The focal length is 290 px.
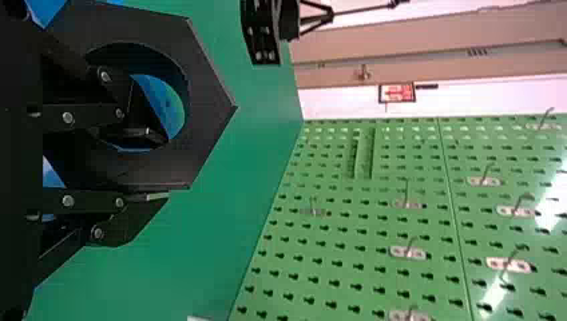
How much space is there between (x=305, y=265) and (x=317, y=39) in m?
1.886

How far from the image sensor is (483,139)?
0.905m

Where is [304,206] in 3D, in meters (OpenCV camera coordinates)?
(0.057, 0.128, 0.854)

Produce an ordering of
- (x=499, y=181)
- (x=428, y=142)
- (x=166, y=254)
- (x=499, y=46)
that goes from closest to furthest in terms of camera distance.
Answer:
1. (x=166, y=254)
2. (x=499, y=181)
3. (x=428, y=142)
4. (x=499, y=46)

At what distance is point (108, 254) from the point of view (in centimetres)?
37.5

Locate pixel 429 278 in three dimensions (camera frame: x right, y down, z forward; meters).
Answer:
(0.320, 0.256, 0.633)

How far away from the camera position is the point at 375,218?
0.771 m

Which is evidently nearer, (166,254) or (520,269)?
(166,254)

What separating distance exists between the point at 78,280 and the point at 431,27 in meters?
2.274

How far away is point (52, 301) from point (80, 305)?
0.035 m

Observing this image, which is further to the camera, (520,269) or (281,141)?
(281,141)

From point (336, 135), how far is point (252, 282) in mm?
605

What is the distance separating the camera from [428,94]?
1.370m

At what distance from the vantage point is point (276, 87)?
92.7 centimetres

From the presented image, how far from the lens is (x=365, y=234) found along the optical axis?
0.749 metres

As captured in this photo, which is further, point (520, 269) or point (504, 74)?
point (504, 74)

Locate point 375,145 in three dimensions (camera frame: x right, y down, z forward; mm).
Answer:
(307, -62, 983)

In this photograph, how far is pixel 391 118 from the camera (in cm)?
108.6

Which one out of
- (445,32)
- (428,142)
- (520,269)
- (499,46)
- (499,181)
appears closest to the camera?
(520,269)

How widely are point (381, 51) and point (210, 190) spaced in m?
1.696

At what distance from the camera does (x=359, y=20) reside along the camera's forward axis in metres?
2.208

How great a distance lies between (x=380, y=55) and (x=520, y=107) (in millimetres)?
907

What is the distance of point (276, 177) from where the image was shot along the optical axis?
919mm
